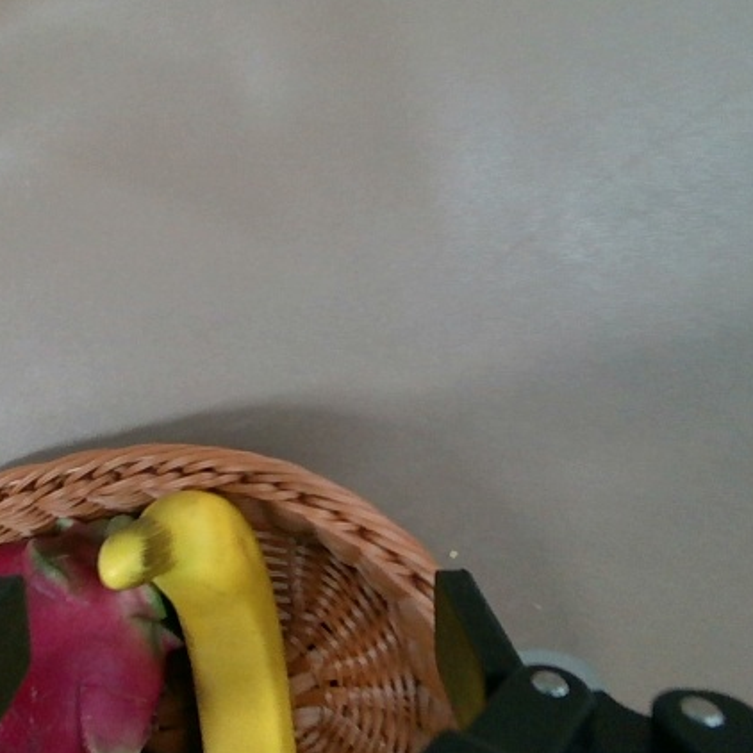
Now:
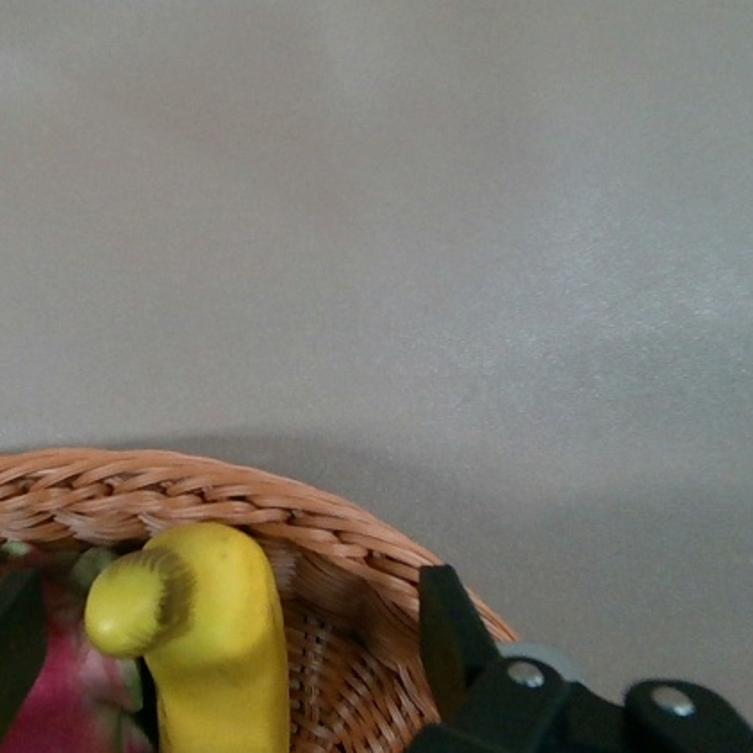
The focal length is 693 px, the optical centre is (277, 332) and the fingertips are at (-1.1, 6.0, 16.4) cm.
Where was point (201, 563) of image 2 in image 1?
[175, 522]
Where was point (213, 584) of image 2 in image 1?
[186, 534]
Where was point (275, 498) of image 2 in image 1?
[232, 466]
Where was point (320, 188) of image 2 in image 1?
[251, 205]
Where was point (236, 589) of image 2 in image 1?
[206, 534]
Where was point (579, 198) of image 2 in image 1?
[458, 178]
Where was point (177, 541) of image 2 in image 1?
[158, 509]
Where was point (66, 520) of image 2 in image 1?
[95, 499]
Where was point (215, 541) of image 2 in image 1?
[185, 505]
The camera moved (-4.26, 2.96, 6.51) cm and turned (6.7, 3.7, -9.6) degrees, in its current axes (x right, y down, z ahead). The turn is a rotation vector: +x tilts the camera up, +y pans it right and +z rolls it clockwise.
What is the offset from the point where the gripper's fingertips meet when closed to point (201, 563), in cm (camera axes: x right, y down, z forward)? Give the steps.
In image 1: (175, 522)
Lens distortion: small
Corrected for the turn = (175, 522) rotated by (-6.7, -3.7, 9.6) degrees = (85, 590)
Shift in x = 85 − 201 = -116 px
Pixels from centre = 85 − 277 = -192 px
Depth = (focal length × move right − pixels from centre × move ahead) ÷ shift = (693 × (-4.26) − (-192) × 6.51) ÷ (-116) = (-2952.18 − (-1249.92)) ÷ (-116) = -1702.26 ÷ (-116) = 14.7 cm
Right of the camera = (x − centre x) × depth ÷ focal length = (201 − 277) × 14.7 ÷ 693 = -1.6 cm
Down from the camera = (y − centre y) × depth ÷ focal length = (563 − 332) × 14.7 ÷ 693 = 4.9 cm
From the fingertips = (right, down, depth) − fingertips = (-1.6, 4.9, 14.7) − (-1.1, 6.0, 16.4) = (-0.5, -1.1, -1.7) cm
Between the fingers? maybe
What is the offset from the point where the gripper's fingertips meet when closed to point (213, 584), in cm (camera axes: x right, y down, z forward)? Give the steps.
In image 1: (186, 534)
Lens distortion: small
Corrected for the turn = (186, 534) rotated by (-6.7, -3.7, 9.6) degrees = (94, 605)
Shift in x = 94 − 213 = -119 px
Pixels from centre = 94 − 277 = -183 px
Depth = (focal length × move right − pixels from centre × move ahead) ÷ shift = (693 × (-4.26) − (-183) × 6.51) ÷ (-119) = (-2952.18 − (-1191.33)) ÷ (-119) = -1760.85 ÷ (-119) = 14.8 cm
Right of the camera = (x − centre x) × depth ÷ focal length = (213 − 277) × 14.8 ÷ 693 = -1.4 cm
Down from the camera = (y − centre y) × depth ÷ focal length = (584 − 332) × 14.8 ÷ 693 = 5.4 cm
From the fingertips = (right, down, depth) − fingertips = (-1.4, 5.4, 14.8) − (-1.1, 6.0, 16.4) = (-0.3, -0.6, -1.6) cm
Between the fingers? yes
